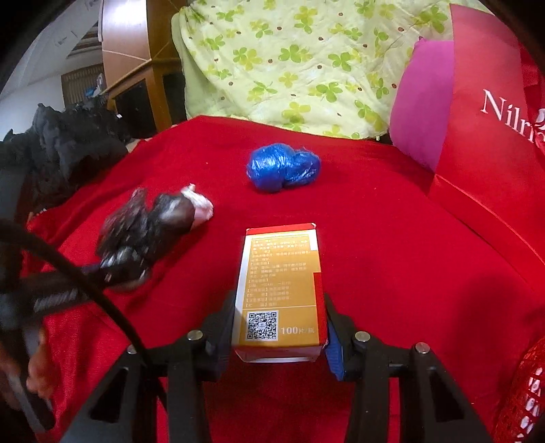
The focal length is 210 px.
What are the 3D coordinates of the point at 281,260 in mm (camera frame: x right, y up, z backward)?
(2, -9, -98)

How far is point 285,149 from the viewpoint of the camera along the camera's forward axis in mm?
266

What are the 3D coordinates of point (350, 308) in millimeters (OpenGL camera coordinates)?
(59, -54, -153)

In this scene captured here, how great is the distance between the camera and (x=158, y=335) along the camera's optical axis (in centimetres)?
15.1

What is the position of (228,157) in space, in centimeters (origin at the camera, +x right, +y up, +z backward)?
(-10.9, 19.0, -44.8)

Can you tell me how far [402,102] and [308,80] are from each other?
42.7 centimetres

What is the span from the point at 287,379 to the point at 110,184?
0.603 metres

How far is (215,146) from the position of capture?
19.37 inches

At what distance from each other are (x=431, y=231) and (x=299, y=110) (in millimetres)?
611

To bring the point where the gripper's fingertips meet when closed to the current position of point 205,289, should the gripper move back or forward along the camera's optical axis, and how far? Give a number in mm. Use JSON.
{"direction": "forward", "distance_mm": 57}

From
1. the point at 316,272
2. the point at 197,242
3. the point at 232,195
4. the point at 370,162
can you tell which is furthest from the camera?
the point at 370,162

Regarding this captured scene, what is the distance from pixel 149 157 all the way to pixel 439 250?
662 millimetres

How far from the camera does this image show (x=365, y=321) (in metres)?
0.144

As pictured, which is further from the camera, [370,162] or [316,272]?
[370,162]

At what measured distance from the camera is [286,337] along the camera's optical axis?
7.4 centimetres

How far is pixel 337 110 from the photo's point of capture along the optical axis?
1.984 feet

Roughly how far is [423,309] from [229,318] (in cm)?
16.0

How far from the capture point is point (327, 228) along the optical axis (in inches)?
8.80

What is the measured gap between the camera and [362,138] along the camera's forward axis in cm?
60.2

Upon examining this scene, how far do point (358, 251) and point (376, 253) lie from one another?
1.9cm

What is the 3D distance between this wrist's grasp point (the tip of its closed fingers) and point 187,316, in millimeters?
92

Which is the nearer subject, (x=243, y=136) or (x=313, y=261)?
(x=313, y=261)

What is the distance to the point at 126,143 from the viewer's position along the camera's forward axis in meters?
0.643

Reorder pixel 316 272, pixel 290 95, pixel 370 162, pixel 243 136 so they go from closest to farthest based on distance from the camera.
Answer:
pixel 316 272 < pixel 370 162 < pixel 243 136 < pixel 290 95

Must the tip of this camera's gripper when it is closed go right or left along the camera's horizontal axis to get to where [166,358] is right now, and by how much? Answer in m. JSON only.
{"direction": "left", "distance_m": 0.038}

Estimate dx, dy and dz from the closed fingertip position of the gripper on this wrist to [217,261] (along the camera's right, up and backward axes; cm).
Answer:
(-6.2, 1.5, -8.3)

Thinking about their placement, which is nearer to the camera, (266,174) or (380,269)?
(380,269)
